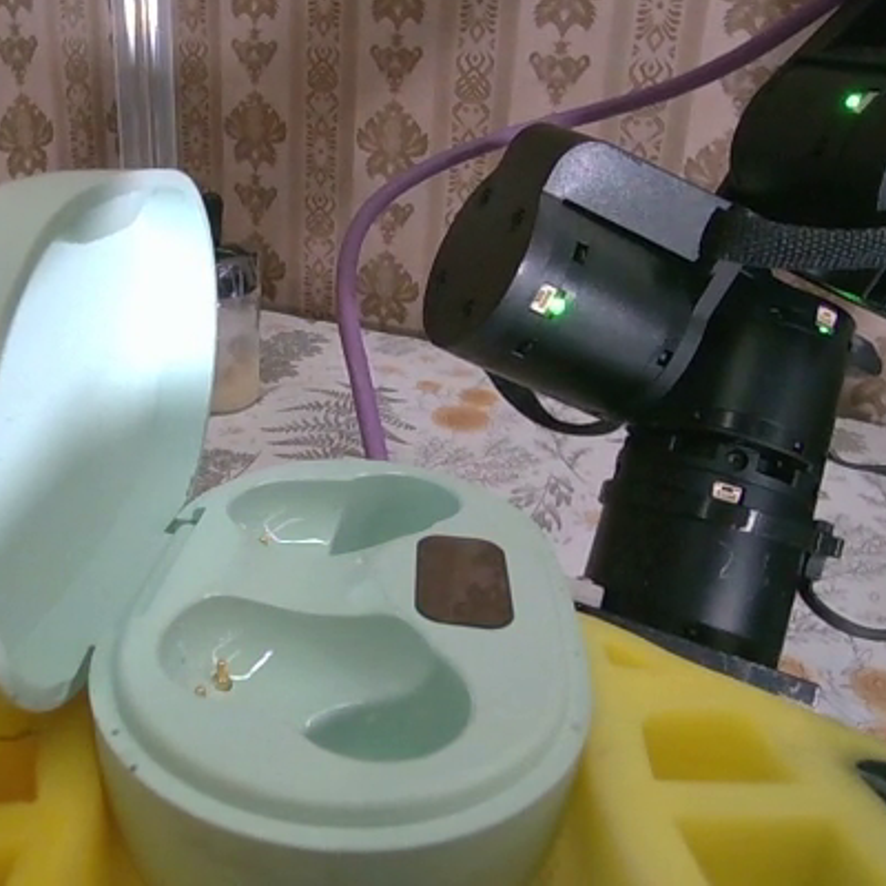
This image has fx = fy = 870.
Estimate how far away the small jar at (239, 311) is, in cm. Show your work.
Physical size: about 11.6 cm
Edges: (235, 411), (242, 250)
Size in pixels = sqrt((242 - 235)^2 + (411 - 250)^2) = 161 px
Distance = focal length * physical size / size in pixels = 870 * 11.6 / 161 = 62.7 cm
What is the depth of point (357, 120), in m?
0.778
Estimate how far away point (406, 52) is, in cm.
73.7
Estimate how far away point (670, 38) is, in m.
0.644
